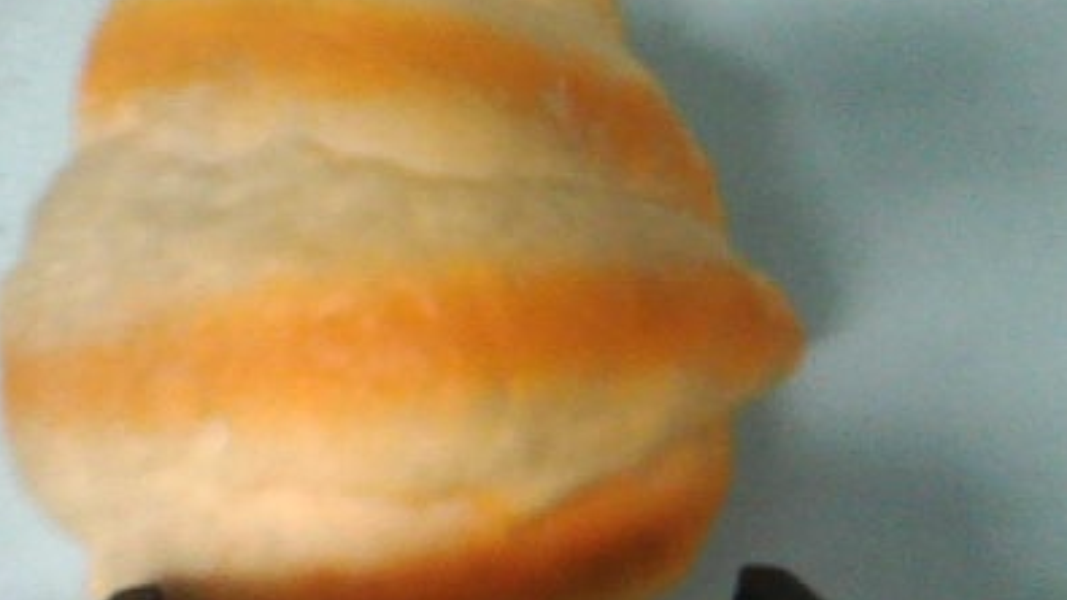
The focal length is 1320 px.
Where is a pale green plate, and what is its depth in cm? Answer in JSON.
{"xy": [1017, 185], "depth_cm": 17.5}
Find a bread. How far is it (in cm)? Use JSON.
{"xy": [382, 317], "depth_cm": 12.0}
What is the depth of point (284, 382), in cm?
12.0
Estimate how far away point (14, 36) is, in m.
0.18
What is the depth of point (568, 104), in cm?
13.7
